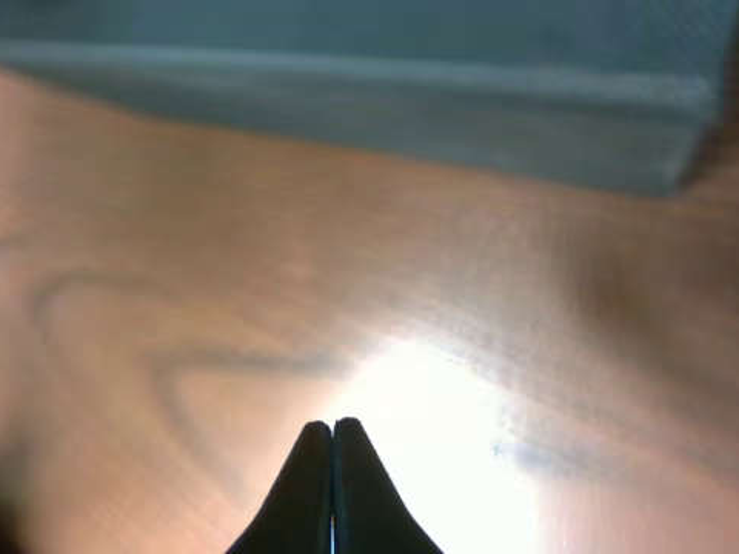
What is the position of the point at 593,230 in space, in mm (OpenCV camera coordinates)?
(62, -13, 145)

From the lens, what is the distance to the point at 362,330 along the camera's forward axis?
18.0 cm

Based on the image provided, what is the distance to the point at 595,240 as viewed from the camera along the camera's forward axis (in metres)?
0.146

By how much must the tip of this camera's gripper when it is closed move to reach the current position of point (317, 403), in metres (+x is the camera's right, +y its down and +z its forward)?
(-0.011, 0.014, 0.094)

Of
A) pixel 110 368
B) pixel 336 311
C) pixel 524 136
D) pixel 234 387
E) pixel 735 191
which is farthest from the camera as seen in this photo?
pixel 110 368

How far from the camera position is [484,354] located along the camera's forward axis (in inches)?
6.30

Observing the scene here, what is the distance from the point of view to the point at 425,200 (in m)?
0.168

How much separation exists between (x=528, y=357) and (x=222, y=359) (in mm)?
126

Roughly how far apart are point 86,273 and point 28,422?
11.2 cm

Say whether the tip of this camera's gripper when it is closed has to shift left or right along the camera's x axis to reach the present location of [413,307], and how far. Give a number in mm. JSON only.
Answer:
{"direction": "right", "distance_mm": 23}

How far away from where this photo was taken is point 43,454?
28.0cm

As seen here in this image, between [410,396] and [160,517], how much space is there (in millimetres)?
149

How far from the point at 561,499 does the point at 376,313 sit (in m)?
0.079

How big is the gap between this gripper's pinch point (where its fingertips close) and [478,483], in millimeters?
85

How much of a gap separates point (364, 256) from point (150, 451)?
15.1 centimetres

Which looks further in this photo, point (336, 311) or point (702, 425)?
point (336, 311)

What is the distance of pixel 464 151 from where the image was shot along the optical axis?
16.2 centimetres

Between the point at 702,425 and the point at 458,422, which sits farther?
the point at 458,422

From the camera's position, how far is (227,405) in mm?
211

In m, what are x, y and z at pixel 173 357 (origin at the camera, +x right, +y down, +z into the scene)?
(-0.092, 0.038, 0.226)

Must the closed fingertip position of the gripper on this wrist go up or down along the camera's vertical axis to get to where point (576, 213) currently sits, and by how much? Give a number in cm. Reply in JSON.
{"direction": "up", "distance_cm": 5.3}

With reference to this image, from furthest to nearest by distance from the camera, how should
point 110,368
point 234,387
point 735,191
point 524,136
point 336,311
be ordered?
point 110,368 → point 234,387 → point 336,311 → point 524,136 → point 735,191

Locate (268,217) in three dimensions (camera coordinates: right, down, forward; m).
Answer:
(-0.041, -0.024, 0.199)

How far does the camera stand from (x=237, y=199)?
0.207m

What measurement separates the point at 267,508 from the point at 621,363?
0.114 metres

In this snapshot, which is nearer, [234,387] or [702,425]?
[702,425]

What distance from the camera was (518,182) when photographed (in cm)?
15.5
